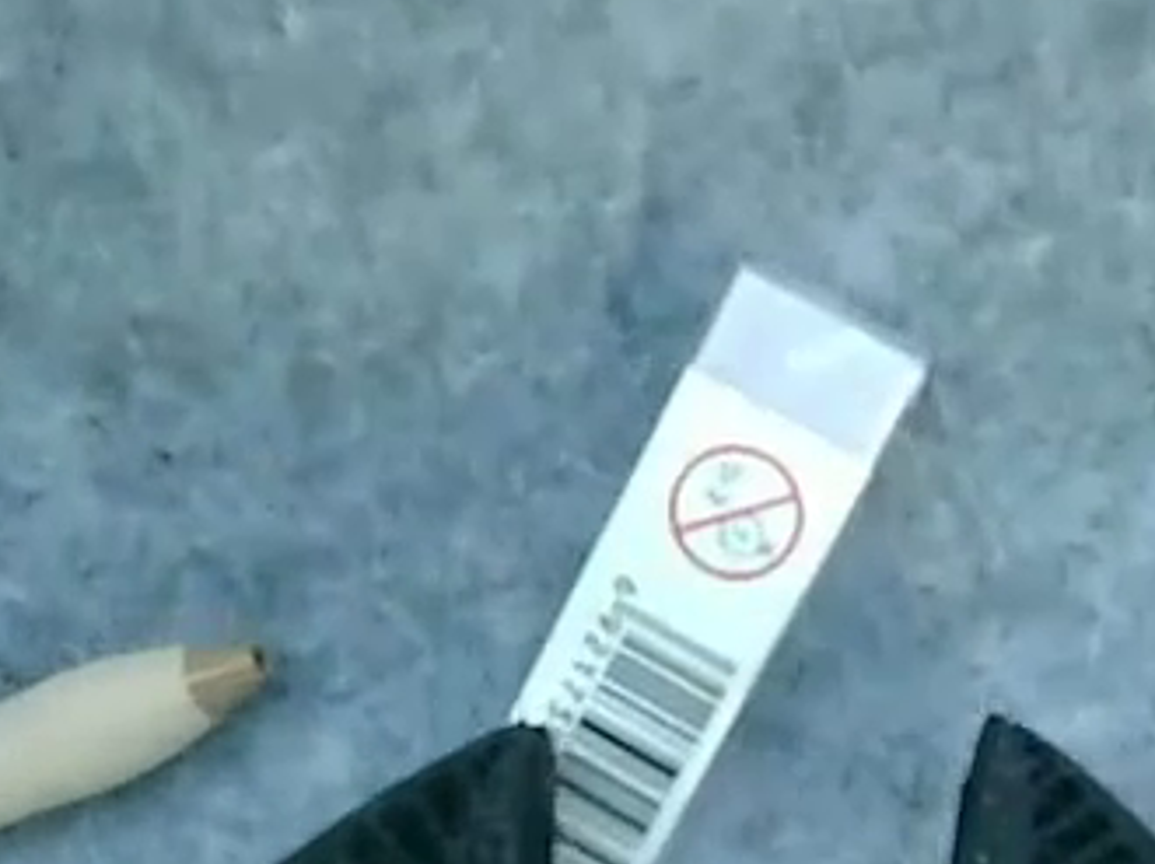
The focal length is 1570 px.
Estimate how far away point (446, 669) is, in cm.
13.8
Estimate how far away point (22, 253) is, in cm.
13.9
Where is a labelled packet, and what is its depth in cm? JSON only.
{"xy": [715, 603], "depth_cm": 11.7}
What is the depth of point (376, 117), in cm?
13.1
